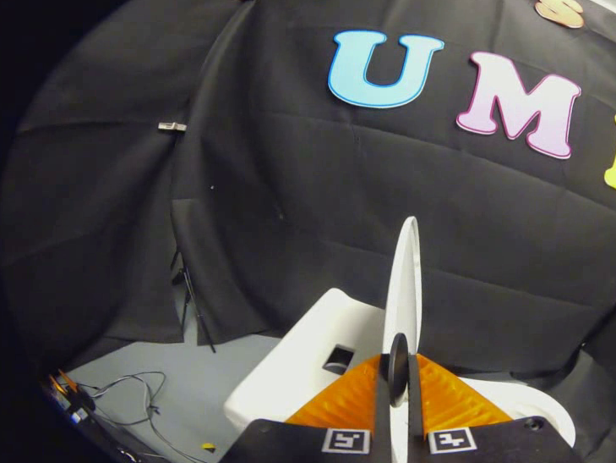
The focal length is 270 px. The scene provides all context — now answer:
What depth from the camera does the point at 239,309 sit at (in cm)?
130.3

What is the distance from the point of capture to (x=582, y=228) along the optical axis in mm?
549

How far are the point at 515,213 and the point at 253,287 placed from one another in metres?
1.124

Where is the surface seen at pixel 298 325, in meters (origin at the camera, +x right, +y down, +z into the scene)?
(-0.026, 0.190, 0.466)

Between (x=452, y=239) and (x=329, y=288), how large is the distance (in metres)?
0.521

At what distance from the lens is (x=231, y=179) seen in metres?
1.040

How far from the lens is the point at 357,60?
706mm

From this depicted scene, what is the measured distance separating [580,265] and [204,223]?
1.515 m

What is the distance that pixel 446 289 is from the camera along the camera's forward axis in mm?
851

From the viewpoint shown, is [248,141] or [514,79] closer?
[514,79]

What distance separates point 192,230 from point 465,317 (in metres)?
1.196

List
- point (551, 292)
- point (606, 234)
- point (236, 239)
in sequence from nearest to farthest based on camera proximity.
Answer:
point (606, 234), point (551, 292), point (236, 239)

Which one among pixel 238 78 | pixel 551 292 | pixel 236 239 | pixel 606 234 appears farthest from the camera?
pixel 236 239

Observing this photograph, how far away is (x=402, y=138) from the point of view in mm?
743

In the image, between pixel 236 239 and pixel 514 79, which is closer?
pixel 514 79

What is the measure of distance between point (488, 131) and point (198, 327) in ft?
5.557

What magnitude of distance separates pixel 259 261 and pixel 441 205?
767 mm

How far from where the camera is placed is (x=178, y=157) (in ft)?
3.189

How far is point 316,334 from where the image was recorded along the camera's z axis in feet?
1.492

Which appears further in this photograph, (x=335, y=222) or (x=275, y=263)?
(x=275, y=263)

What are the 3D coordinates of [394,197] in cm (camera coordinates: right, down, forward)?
(26.7, -12.4, 82.1)

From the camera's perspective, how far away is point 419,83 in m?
0.658

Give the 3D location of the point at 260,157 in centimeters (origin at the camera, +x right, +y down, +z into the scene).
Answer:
(-18.9, -30.1, 96.3)
